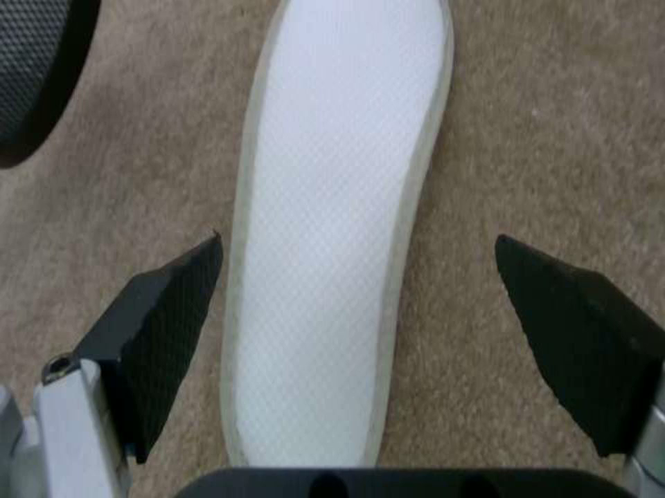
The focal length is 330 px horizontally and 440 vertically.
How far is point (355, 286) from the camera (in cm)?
15.7
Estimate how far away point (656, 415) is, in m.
0.07
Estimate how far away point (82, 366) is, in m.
0.07
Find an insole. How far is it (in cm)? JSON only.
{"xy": [332, 228], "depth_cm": 16.4}
